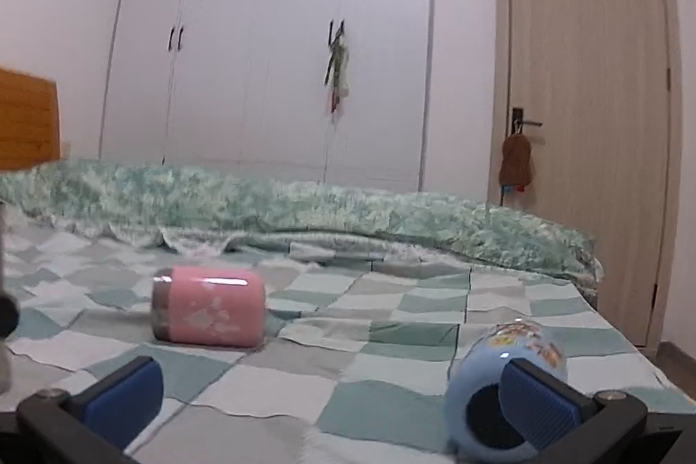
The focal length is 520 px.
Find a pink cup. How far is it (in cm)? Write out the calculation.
Location: (206, 307)
Opposite edges: (152, 303), (264, 309)
Size in pixels = sqrt((264 - 152)^2 + (309 - 303)^2) = 112 px
Real size ≈ 11.6 cm
Distance from the camera = focal length * real size / size in pixels = 520 * 11.6 / 112 = 53.9 cm
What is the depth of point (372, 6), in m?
2.221
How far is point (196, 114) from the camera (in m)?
2.446
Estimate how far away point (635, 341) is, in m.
2.088
